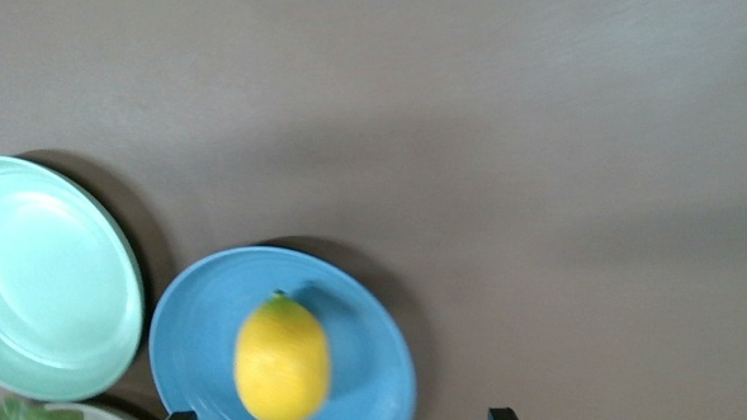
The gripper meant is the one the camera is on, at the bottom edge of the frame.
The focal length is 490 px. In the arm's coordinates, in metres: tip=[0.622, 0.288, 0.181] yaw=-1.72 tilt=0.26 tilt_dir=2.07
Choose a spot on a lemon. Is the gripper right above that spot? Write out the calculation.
Lemon: pixel (282, 359)
Going straight down, the gripper lands at: (413, 254)
Error right in the image ≈ -0.075 m
Error up in the image ≈ -0.054 m
Image right, in the arm's axes = (cos(yaw), sin(yaw)) = (cos(-1.72), sin(-1.72)) = (-0.149, -0.989)
Image up, in the arm's axes = (-sin(yaw), cos(yaw)) = (0.989, -0.149)
Move = error right × image right + error up × image up = -0.075 × (-0.149, -0.989) + (-0.054) × (0.989, -0.149) = (-0.042, 0.082) m
Goal = tip + move = (0.622, 0.288) + (-0.042, 0.082) = (0.580, 0.370) m
Length of the move = √((-0.042)² + 0.082²) = 0.092 m
Lined up (within 0.02 m)? 0.092 ≥ 0.02, so no
